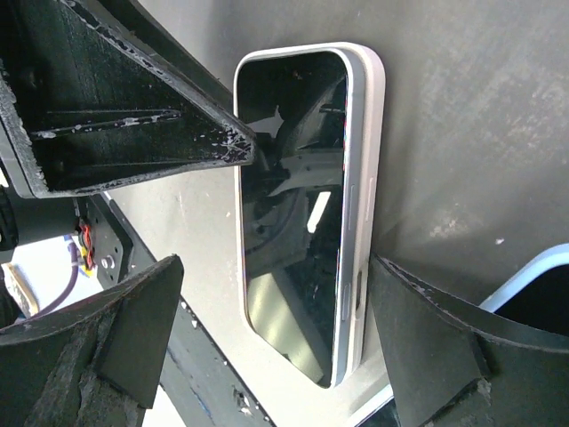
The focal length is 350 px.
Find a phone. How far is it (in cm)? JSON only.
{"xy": [311, 100], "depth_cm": 12.9}
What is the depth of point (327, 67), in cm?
12.1
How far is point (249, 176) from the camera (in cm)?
16.5
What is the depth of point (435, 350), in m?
0.085
